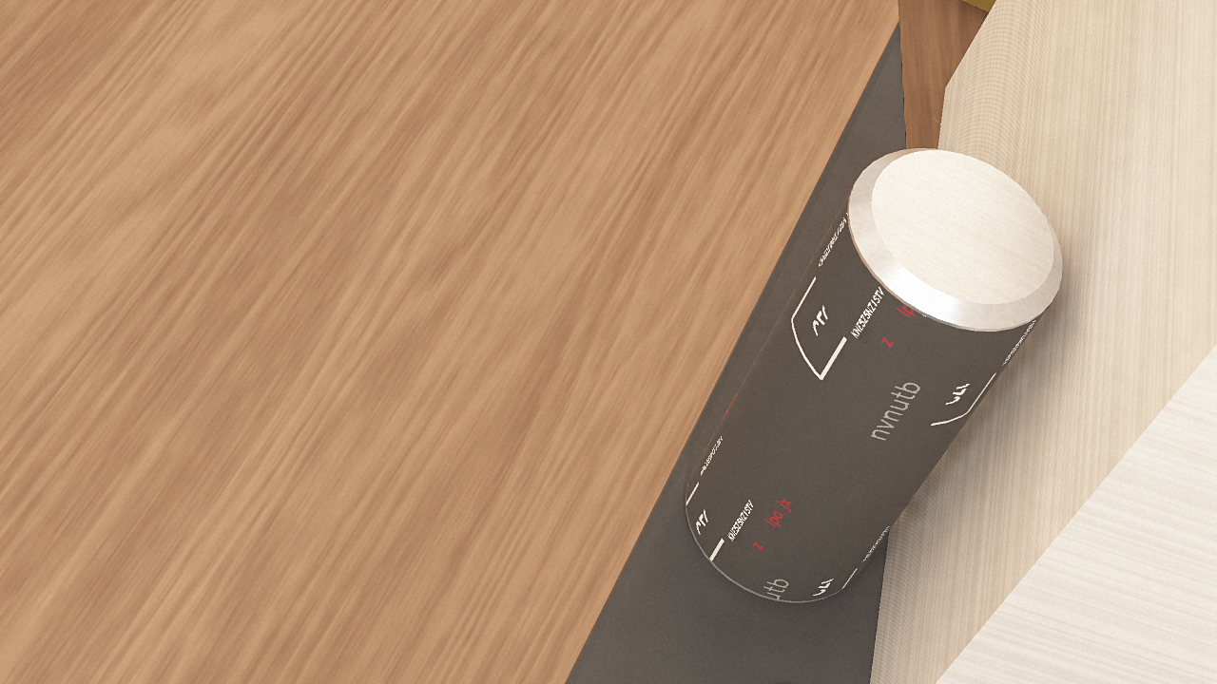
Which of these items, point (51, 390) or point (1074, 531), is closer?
point (1074, 531)

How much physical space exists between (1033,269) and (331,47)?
1.36 metres

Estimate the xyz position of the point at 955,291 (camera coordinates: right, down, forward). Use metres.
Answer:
(0.078, -0.011, 0.508)

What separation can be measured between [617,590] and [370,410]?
1.04 metres

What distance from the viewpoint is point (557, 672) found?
1.54m

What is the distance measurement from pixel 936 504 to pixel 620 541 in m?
1.03

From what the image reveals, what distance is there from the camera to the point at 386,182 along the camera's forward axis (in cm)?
175.9

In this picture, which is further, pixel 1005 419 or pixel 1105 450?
pixel 1005 419

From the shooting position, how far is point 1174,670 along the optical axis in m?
0.52

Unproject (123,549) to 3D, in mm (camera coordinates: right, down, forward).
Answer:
(-323, 138, 1509)

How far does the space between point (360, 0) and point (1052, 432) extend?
1415 millimetres

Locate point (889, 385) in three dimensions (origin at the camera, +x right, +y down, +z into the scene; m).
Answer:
(0.066, 0.010, 0.528)

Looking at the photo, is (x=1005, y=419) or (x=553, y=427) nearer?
(x=1005, y=419)

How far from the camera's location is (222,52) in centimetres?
179.1

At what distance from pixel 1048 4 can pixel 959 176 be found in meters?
0.14

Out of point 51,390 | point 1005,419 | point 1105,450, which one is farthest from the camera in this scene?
point 51,390

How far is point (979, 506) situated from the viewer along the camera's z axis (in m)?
0.56

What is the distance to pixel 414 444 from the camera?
162.3 centimetres

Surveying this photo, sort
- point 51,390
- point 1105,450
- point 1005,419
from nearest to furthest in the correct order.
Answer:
point 1105,450 → point 1005,419 → point 51,390

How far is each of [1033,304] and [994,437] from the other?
2.22 inches

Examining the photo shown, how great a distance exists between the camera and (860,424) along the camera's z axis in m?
0.54

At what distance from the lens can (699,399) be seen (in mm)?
1718

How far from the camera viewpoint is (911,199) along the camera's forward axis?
0.52m
